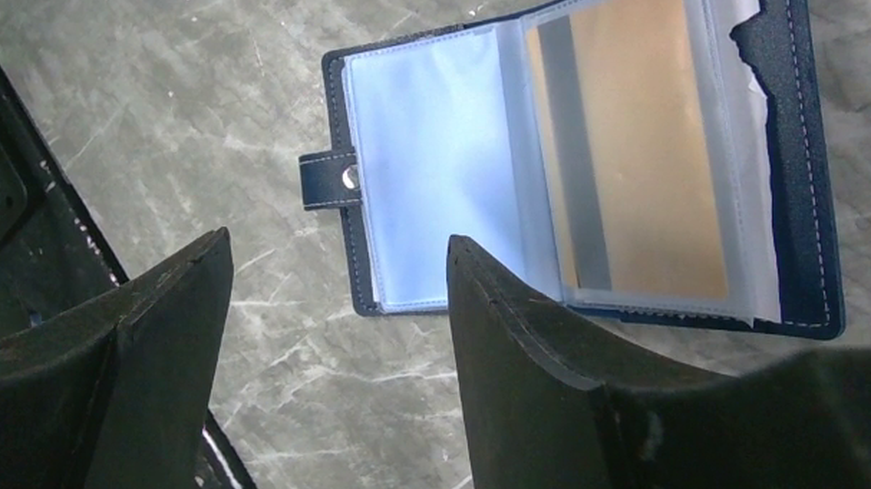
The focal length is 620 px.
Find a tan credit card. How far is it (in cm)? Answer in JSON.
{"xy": [613, 65], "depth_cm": 18.2}
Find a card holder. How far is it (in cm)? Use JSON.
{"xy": [772, 36], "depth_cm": 15.4}
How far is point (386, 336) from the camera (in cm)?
24.5
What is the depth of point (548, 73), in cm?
19.9
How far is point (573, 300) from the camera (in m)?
0.20
